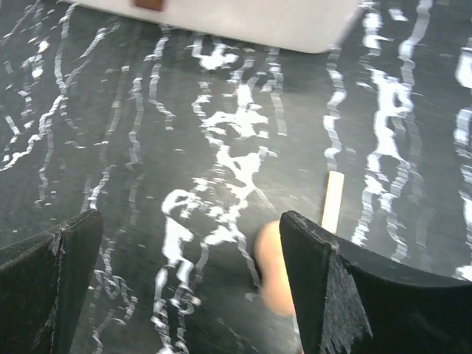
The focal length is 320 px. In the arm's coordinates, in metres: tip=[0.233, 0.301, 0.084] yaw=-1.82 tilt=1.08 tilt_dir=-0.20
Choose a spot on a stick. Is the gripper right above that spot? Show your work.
Stick: at (337, 177)
Where the gripper would land: (203, 226)
Gap right in the image ≈ 0.092 m
Gap up in the image ≈ 0.032 m
Image right, in the arm's axes = (cos(yaw), sin(yaw)) = (cos(-1.82), sin(-1.82)) = (-0.247, -0.969)
Image up, in the arm's axes = (-sin(yaw), cos(yaw)) = (0.969, -0.247)
Move = gap right × image right + gap up × image up = 0.092 × (-0.247, -0.969) + 0.032 × (0.969, -0.247) = (0.008, -0.097) m
New position = tip + move = (0.233, 0.301) + (0.008, -0.097) = (0.241, 0.204) m
Length of the move = √(0.008² + (-0.097)²) = 0.097 m
Lined up (within 0.02 m)? 0.097 ≥ 0.02, so no
